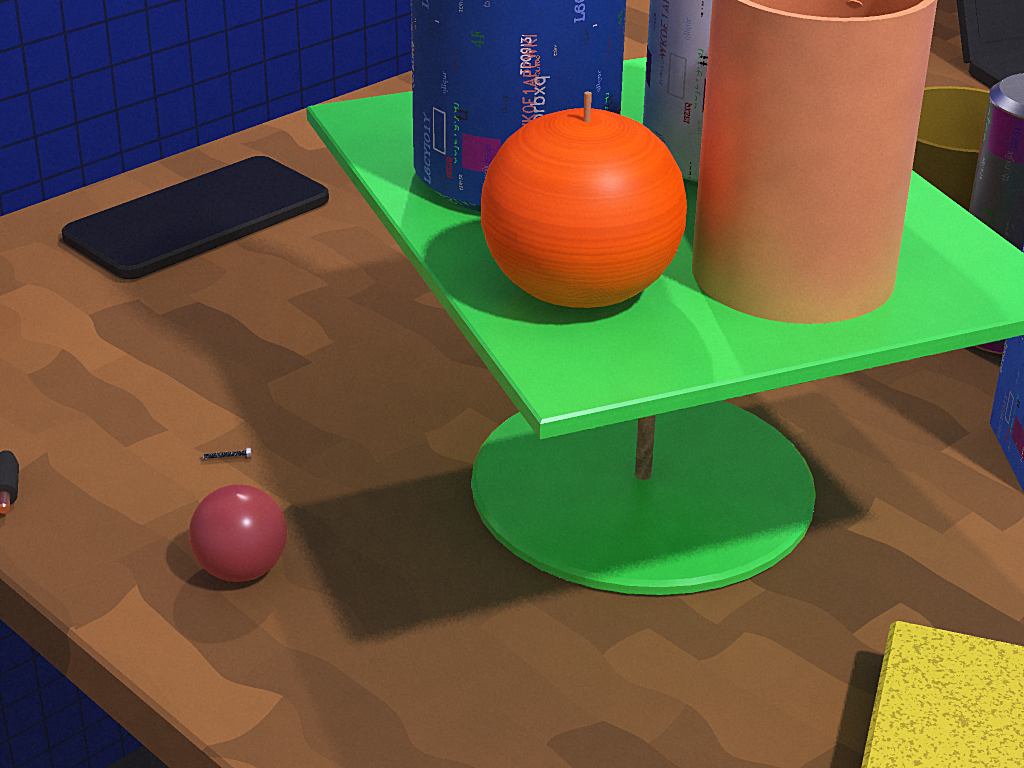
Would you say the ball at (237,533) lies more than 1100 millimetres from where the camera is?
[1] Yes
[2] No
2
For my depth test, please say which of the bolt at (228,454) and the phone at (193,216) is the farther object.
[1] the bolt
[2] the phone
2
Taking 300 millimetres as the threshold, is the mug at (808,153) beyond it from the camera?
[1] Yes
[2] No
1
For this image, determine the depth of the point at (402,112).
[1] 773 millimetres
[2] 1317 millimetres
1
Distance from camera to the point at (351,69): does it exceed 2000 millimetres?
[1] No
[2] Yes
1
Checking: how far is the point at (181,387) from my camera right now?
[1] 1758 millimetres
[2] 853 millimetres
2
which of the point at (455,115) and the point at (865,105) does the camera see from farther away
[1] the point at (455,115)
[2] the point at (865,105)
1
